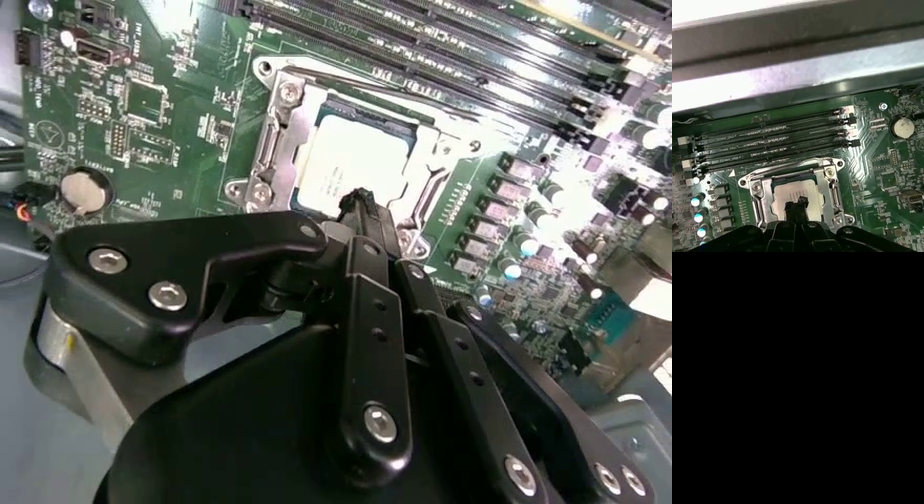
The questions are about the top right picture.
Q1. Need depth of point <727, 125> from the camera.
A1. Approximately 193 millimetres

Q2. Looking at this photo, what's the depth of the coin battery located at <902, 126>?
A2. Approximately 206 millimetres

Q3. Check which of point <767, 188> and point <852, 242> is farther from the camera.
A3. Point <767, 188>

Q4. Distance of point <802, 144> from the lens?
A4. Approximately 199 millimetres

Q5. Give me the direct distance from the coin battery located at <902, 126> to point <740, 109>.
A5. Approximately 154 millimetres

Q6. Calculate the distance from point <802, 144> to point <852, 242>.
A6. Approximately 111 millimetres

